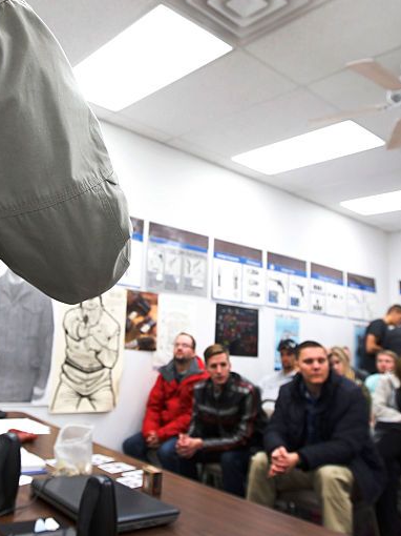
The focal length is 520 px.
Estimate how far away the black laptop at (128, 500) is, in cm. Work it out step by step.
Edges: (31, 482), (176, 520)
Real size ≈ 36.6 cm
Size in the image = √((176 - 31)² + (520 - 482)²) = 150 px
Distance = focal length · real size / size in the image = 520 · 36.6 / 150 = 126.9 cm
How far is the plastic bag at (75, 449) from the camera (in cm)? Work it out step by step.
Edges: (73, 424), (73, 475)
Real size ≈ 15.7 cm
Size in the image = 475 - 424 = 51 px
Distance = focal length · real size / size in the image = 520 · 15.7 / 51 = 160.1 cm
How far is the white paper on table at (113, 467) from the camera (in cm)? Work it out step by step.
Edges: (96, 465), (136, 469)
Real size ≈ 13.7 cm
Size in the image = √((136 - 96)² + (469 - 465)²) = 40 px
Distance = focal length · real size / size in the image = 520 · 13.7 / 40 = 178.1 cm
